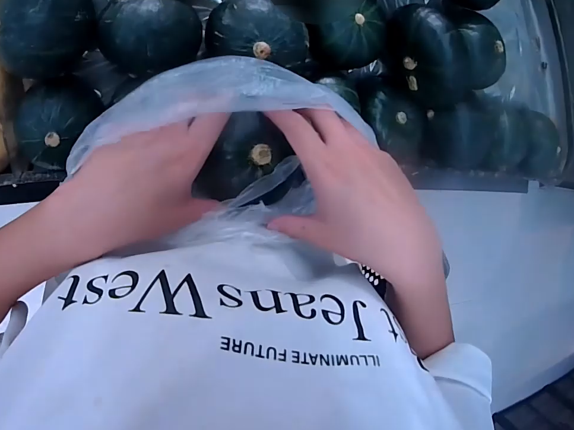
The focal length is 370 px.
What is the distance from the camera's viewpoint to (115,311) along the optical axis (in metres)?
0.166

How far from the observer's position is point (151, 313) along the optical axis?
168 mm

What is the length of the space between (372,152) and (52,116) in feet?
0.802

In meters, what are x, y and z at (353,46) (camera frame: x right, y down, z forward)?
(0.068, -0.153, 0.307)

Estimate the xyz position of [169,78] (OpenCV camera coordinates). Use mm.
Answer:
(-73, -91, 219)

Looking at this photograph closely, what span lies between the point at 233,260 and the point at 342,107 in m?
0.134

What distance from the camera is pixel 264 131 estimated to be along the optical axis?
0.281 metres

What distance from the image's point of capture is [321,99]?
0.814 ft

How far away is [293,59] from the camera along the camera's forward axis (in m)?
0.280

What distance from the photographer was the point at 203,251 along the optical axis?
0.238m

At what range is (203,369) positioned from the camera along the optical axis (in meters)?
0.151

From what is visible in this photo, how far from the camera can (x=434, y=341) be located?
29.3 centimetres

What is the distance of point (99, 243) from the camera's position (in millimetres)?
207

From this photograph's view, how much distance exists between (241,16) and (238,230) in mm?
167

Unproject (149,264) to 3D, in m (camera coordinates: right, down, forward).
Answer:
(-0.079, 0.029, 0.198)
